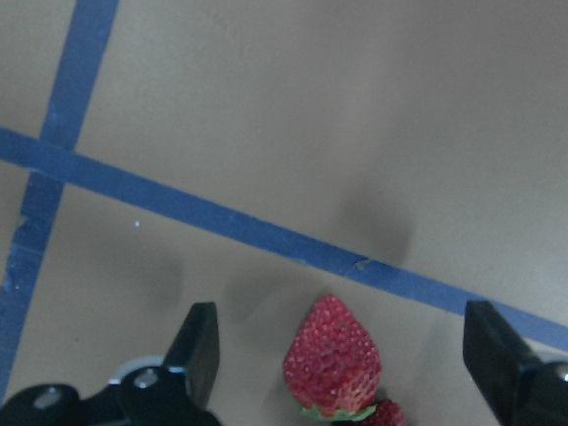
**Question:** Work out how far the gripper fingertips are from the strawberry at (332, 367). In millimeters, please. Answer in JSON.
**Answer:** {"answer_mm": 19}

